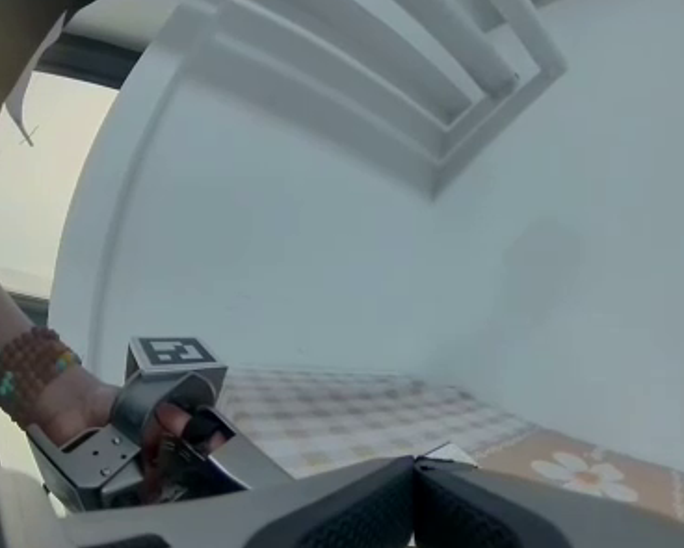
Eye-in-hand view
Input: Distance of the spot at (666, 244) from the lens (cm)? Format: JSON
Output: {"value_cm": 34.8}
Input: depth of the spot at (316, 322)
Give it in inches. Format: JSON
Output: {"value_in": 34.1}
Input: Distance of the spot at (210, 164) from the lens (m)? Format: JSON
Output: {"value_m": 0.764}
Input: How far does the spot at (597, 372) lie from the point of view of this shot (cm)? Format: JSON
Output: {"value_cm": 41.7}
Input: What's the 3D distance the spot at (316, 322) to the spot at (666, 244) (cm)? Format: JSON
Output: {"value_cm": 94.1}
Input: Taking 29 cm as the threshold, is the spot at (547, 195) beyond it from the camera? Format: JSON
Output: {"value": true}
